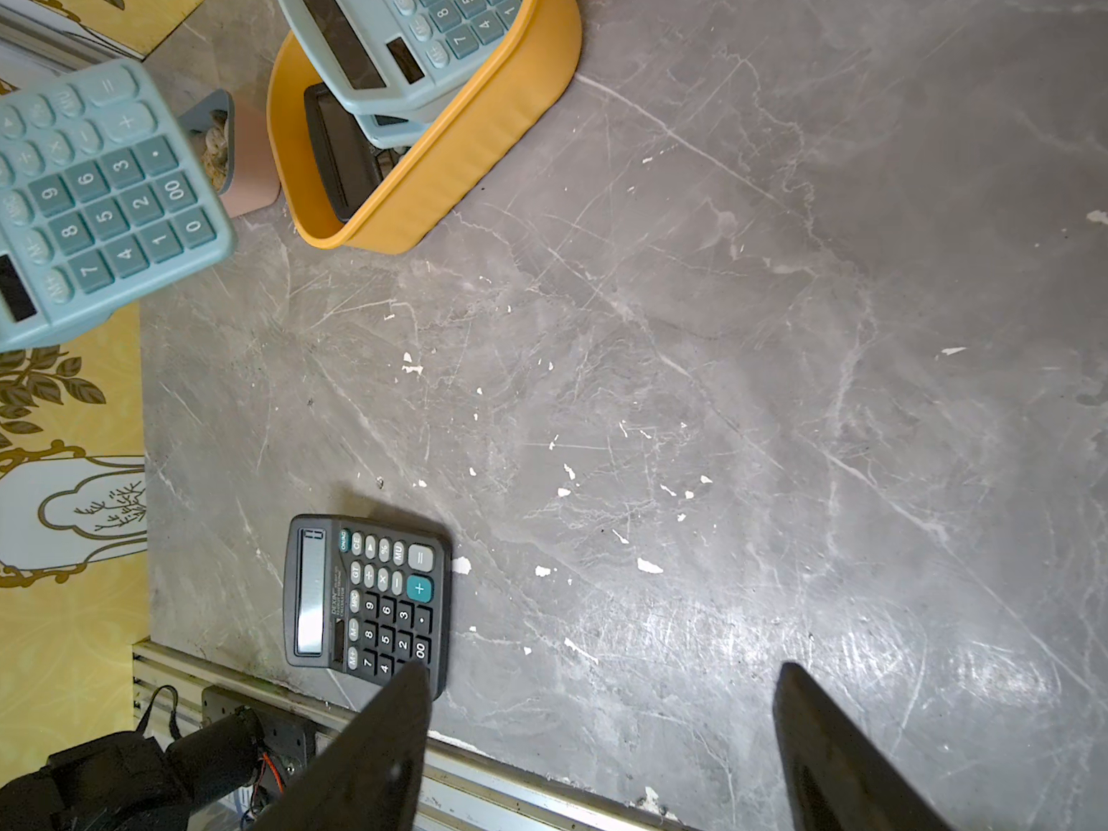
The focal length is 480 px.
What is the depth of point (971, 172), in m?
0.220
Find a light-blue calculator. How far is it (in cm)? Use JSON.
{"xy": [55, 207], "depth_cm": 25.4}
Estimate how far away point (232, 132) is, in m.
0.445
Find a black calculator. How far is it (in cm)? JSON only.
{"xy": [366, 575], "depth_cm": 38.6}
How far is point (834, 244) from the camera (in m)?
0.246
